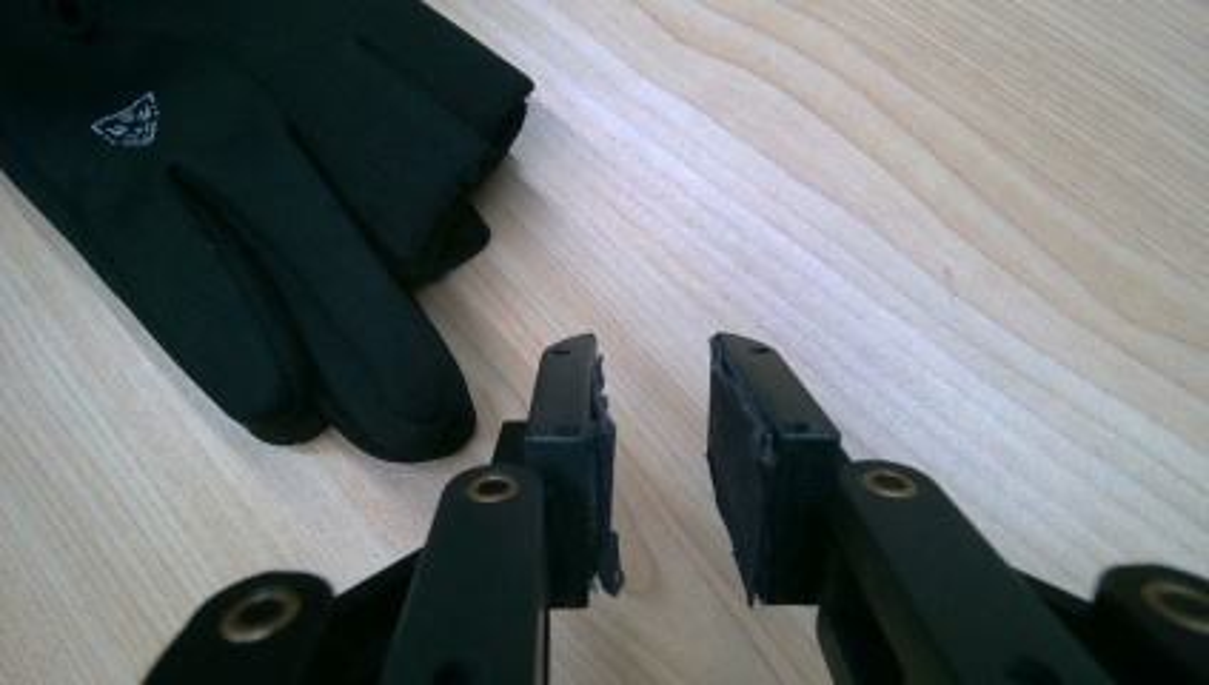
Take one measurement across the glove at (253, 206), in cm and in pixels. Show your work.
Physical size ≈ 6.2 cm
Edge pixels: (137, 313), (335, 132)
Size in pixels = √((335 − 137)² + (313 − 132)²) = 268 px
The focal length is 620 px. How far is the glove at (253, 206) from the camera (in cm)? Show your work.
Distance = focal length × physical size ÷ size in pixels = 620 × 6.2 ÷ 268 = 14.3 cm
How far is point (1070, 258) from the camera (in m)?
0.151
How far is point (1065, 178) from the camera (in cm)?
15.7
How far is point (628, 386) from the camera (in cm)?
14.6
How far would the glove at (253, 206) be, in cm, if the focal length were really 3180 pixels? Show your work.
Distance = focal length × physical size ÷ size in pixels = 3180 × 6.2 ÷ 268 = 73.6 cm
